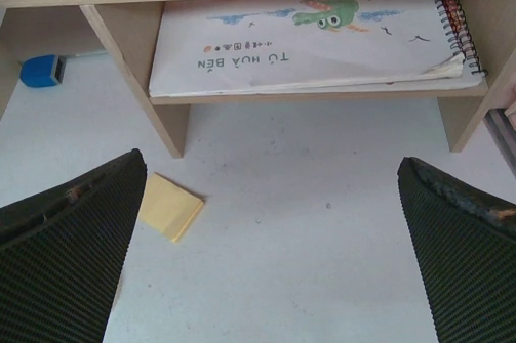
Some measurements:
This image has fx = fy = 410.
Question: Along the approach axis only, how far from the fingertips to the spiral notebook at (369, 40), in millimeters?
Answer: 213

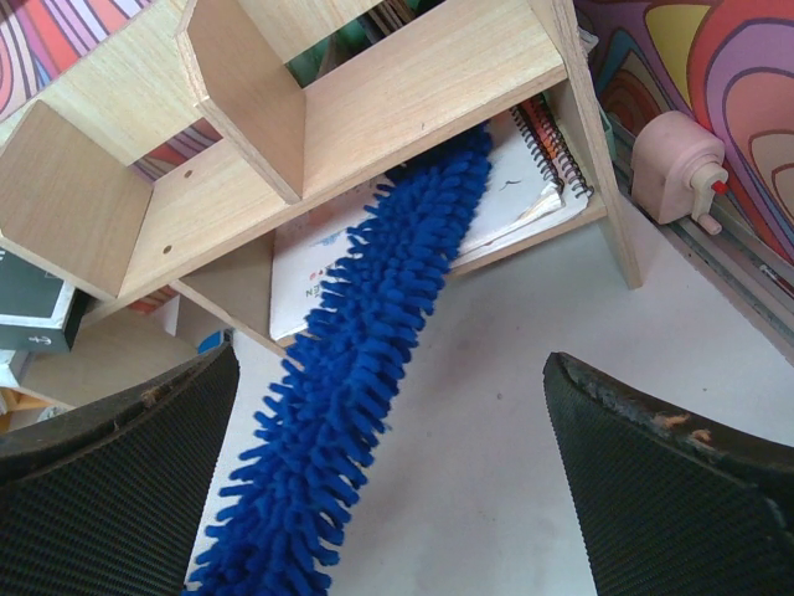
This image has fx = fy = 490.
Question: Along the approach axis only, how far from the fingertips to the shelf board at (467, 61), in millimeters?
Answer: 244

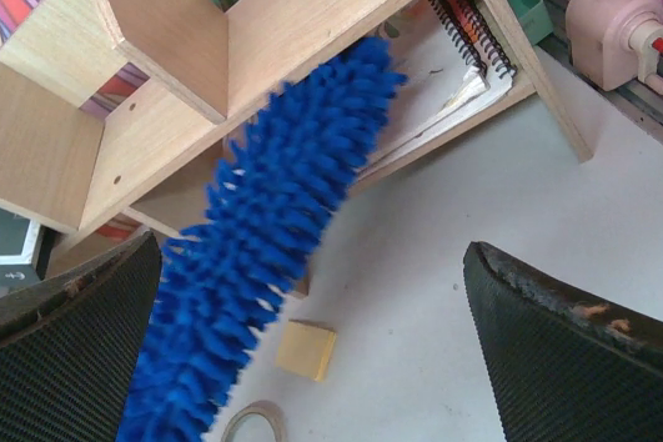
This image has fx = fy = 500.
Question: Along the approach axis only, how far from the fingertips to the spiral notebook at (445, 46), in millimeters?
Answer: 266

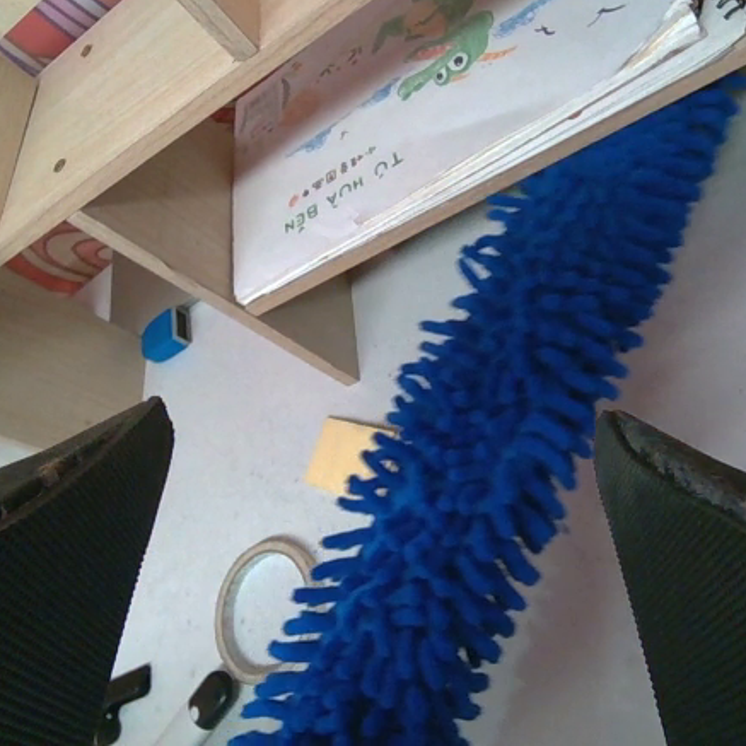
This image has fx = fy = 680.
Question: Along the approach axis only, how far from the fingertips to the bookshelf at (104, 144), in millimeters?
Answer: 195

